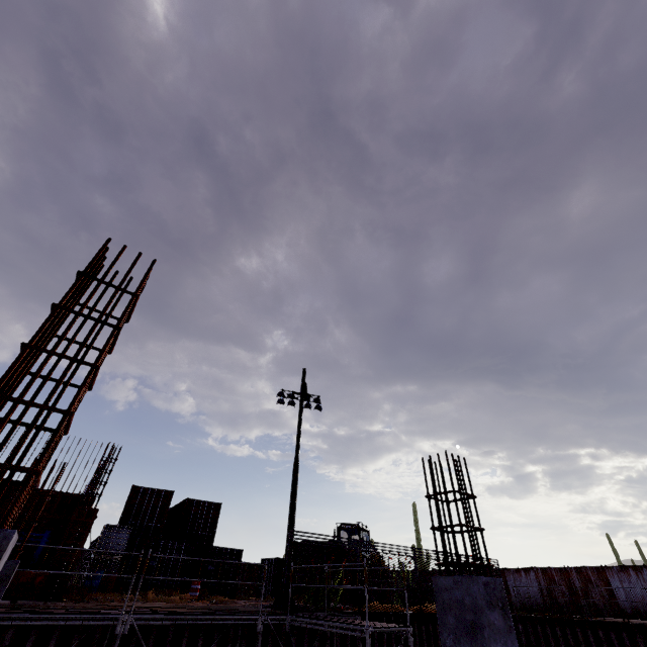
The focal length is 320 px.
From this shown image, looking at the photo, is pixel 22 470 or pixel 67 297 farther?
pixel 67 297

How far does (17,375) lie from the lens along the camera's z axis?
2533mm

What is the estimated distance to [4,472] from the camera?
2.03 m

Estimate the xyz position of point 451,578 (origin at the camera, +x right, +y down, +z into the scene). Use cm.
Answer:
(158, 314, 398)

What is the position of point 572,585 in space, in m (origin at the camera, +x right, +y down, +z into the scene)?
(14.74, 15.52, 19.14)

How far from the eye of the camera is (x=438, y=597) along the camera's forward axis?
13.2 ft

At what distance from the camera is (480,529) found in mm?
4355

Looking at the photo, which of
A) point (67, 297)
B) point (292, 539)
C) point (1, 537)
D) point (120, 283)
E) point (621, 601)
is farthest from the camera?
point (621, 601)

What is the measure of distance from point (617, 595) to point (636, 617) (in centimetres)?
95

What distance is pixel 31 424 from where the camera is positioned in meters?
2.22

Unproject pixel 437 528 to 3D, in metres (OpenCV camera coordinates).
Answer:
(1.55, 2.80, 4.42)

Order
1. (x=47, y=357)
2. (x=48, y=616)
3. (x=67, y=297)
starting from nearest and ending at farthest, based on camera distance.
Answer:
(x=47, y=357) < (x=67, y=297) < (x=48, y=616)

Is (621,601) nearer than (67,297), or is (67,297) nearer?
(67,297)

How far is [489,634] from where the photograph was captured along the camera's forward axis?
3.53 meters

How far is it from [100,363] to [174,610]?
11.0 metres

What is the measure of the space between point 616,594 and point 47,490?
94.4ft

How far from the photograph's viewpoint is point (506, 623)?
3.75 m

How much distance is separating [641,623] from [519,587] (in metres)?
6.57

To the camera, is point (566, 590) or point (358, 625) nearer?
point (358, 625)

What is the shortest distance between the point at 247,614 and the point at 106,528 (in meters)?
10.2

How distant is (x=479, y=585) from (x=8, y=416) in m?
4.92

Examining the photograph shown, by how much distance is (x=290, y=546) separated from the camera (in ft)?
47.4

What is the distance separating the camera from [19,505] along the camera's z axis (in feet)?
7.20
